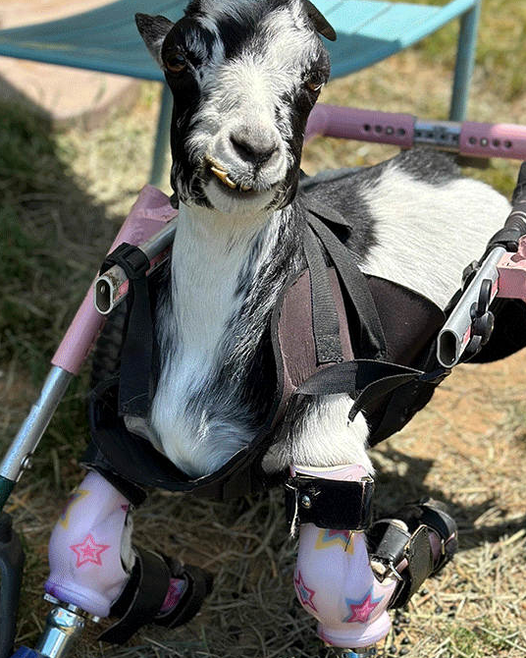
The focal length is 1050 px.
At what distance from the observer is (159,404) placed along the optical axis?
179 cm

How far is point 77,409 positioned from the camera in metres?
2.62

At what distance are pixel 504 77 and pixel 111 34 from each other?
203 cm

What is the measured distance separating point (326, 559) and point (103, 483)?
1.42 ft

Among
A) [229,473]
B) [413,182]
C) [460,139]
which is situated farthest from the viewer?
[460,139]

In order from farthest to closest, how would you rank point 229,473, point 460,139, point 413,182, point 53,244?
point 53,244 → point 460,139 → point 413,182 → point 229,473

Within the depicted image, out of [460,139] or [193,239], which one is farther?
[460,139]

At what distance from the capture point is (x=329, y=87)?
4450mm

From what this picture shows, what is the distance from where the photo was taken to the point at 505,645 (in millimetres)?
2174

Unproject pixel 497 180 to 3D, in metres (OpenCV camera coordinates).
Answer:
(0.82, -0.52, 3.69)

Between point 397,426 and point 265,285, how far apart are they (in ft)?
1.48

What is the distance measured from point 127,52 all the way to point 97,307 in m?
1.35

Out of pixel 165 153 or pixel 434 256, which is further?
pixel 165 153

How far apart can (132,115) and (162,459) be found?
278 cm

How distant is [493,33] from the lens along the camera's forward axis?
15.9 feet

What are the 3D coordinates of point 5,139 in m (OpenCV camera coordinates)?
(-0.90, -0.66, 3.70)

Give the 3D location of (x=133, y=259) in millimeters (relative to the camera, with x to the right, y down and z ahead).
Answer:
(-226, -121, 1844)

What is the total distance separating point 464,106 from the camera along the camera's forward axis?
3.27m

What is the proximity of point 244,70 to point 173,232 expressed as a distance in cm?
44

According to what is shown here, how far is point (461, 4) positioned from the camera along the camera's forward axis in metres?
3.13

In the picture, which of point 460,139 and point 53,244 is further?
point 53,244

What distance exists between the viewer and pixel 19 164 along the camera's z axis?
3.67 metres

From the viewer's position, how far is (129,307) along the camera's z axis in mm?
2027
